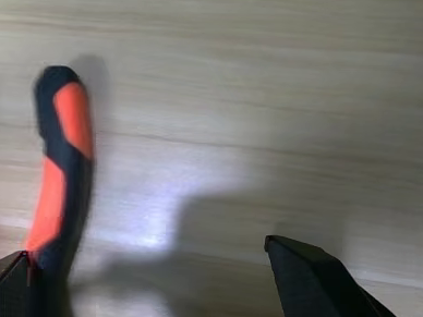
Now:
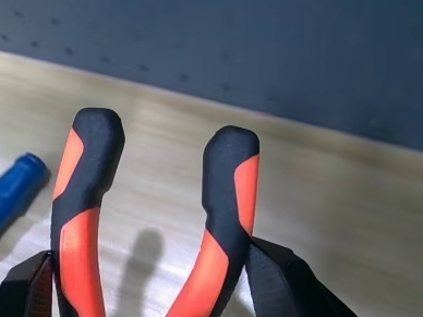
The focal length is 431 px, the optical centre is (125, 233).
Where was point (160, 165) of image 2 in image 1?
[2, 72]
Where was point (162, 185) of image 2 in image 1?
[13, 104]
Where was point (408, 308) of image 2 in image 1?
[403, 211]
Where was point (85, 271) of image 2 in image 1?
moved
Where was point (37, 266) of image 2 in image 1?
on the gripper
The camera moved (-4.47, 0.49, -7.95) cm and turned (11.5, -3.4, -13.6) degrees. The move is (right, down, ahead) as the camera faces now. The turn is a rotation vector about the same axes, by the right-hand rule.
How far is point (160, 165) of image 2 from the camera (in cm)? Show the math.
Match in image 1: (2, 72)
Lens distortion: small
With the camera's turn undone = (2, 72) rotated by (-11.5, 3.4, 13.6) degrees = (64, 146)
Disparity in x = 64 - 160 = -96 px
Pixels from centre = 64 - 125 = -61 px
Depth = (focal length * move right - pixels from centre * move ahead) / disparity = (431 * (-4.47) - (-61) * (-7.95)) / (-96) = (-1926.57 - 484.95) / (-96) = -2411.52 / (-96) = 25.1 cm
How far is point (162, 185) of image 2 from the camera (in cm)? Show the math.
Match in image 1: (13, 104)
Lens distortion: small
With the camera's turn undone = (13, 104) rotated by (-11.5, 3.4, 13.6) degrees = (66, 176)
Disparity in x = 66 - 162 = -96 px
Pixels from centre = 66 - 125 = -59 px
Depth = (focal length * move right - pixels from centre * move ahead) / disparity = (431 * (-4.47) - (-59) * (-7.95)) / (-96) = (-1926.57 - 469.05) / (-96) = -2395.62 / (-96) = 25.0 cm
